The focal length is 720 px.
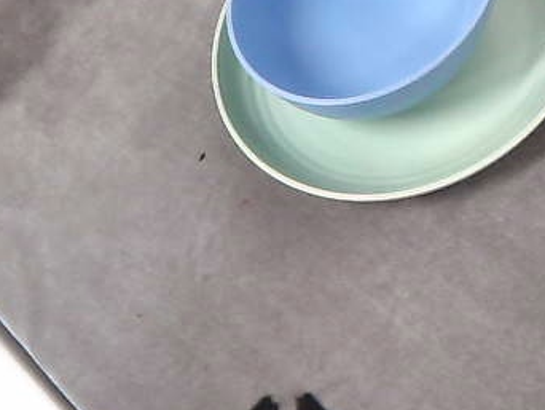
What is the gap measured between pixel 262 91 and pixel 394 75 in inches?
3.05

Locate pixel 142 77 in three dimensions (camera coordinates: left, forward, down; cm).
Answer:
(8.3, 46.5, -8.1)

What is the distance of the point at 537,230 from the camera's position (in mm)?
336

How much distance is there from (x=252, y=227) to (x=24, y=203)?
162 mm

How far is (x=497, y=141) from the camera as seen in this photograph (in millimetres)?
351

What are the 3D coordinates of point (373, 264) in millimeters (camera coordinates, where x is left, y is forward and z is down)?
(-51, 361, 30)

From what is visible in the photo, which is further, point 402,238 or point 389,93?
point 402,238

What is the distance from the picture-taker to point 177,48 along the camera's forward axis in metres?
0.46

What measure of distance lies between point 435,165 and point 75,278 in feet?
0.72

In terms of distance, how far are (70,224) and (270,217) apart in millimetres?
131

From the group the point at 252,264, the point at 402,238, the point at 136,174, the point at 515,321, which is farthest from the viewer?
the point at 136,174

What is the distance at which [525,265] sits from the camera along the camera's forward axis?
1.089 ft

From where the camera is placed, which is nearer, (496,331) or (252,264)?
(496,331)

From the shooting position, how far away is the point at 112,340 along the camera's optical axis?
0.40 meters

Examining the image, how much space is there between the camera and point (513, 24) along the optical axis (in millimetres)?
372

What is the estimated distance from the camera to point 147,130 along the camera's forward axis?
448mm

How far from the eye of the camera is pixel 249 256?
38.9 cm

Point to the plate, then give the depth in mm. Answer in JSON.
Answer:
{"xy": [510, 74], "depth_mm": 365}
